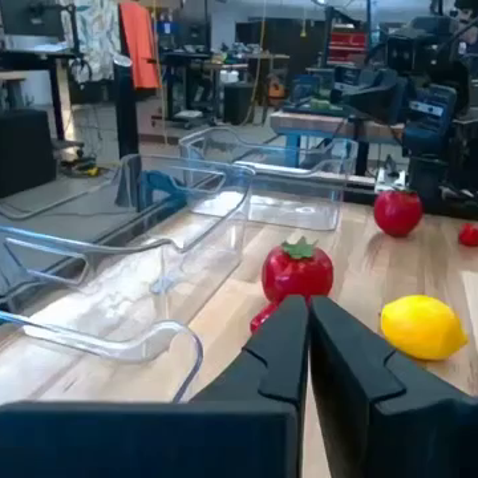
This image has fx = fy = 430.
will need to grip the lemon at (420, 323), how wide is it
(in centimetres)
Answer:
6.3 centimetres.
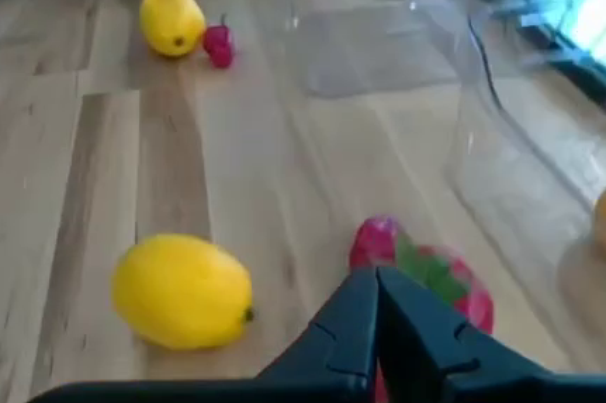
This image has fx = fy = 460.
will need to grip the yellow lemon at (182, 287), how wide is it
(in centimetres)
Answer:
6.1 centimetres.
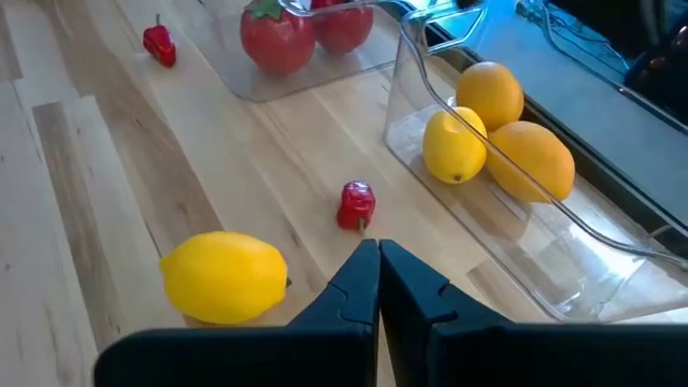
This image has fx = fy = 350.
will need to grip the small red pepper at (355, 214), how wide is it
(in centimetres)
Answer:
2.4 centimetres.
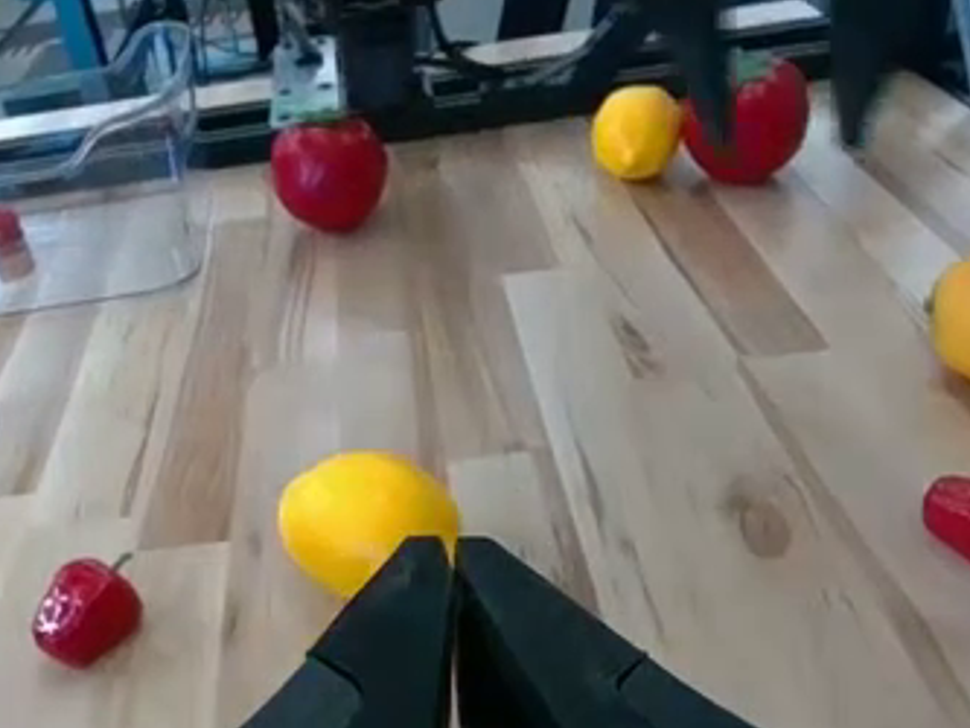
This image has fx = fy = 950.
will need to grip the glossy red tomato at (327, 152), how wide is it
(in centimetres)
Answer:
6.5 centimetres.
